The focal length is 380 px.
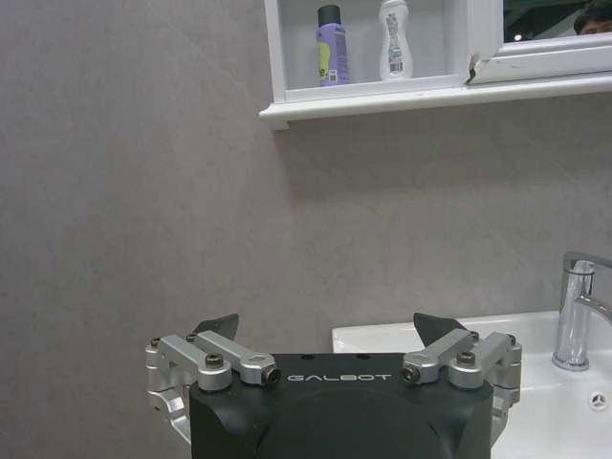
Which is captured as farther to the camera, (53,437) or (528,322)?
(53,437)

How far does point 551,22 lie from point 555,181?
0.824 ft

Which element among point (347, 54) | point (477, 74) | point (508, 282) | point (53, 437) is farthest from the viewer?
point (53, 437)

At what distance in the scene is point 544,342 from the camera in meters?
0.658

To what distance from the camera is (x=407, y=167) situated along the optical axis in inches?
25.55

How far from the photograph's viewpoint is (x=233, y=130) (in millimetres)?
653

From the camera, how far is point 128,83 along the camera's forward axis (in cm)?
64.9

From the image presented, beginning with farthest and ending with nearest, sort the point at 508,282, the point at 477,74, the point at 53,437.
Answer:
the point at 53,437 > the point at 508,282 > the point at 477,74

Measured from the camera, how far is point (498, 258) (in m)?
0.668

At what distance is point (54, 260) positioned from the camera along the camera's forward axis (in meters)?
0.704

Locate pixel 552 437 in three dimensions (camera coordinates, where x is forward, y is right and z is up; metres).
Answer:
(0.569, 0.374, -0.310)

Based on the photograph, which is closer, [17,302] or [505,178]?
[505,178]

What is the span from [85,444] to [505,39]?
1048mm

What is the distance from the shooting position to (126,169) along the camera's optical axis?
2.204ft

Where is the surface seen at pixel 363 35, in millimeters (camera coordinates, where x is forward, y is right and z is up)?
(620, 94, 330)

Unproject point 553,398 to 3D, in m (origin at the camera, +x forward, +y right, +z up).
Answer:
(0.574, 0.379, -0.253)

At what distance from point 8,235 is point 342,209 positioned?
2.061 feet

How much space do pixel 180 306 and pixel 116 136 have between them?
32.9cm

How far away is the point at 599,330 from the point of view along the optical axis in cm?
65.7

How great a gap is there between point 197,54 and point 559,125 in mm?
627

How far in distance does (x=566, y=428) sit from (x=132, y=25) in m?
0.955

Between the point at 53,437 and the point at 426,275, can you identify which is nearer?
the point at 426,275

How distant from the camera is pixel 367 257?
2.219 ft
